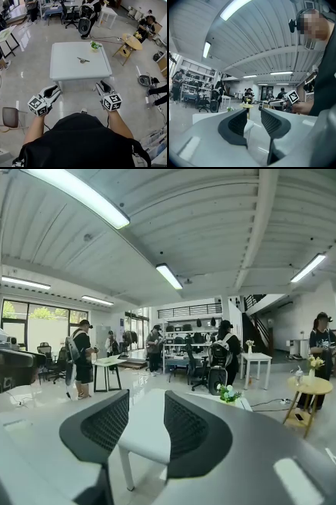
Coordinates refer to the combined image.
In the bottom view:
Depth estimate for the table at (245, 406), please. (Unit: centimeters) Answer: 69.8 centimeters
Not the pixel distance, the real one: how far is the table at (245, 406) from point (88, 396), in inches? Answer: 104.1 inches
